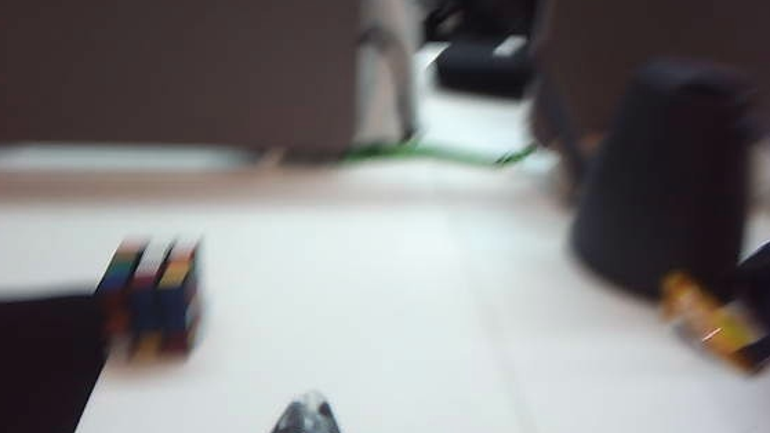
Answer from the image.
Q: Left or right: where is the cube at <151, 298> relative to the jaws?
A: Left, no doubt.
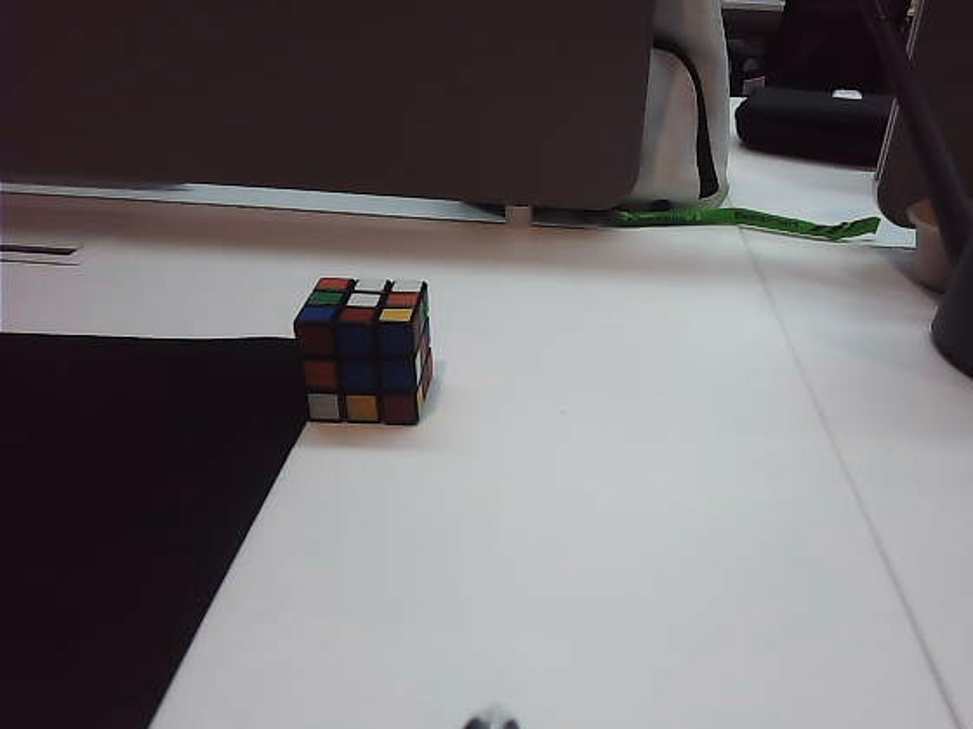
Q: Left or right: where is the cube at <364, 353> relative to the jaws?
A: Left, no doubt.
